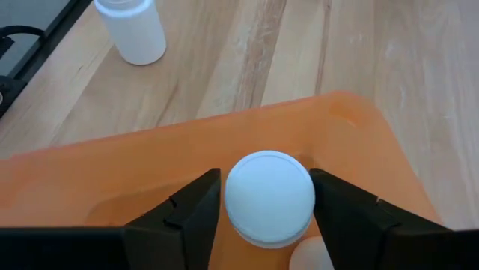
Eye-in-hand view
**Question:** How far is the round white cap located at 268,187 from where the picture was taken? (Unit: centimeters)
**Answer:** Somewhere near 9.3 cm.

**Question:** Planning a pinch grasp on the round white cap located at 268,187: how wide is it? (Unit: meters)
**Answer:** Just about 0.034 m.

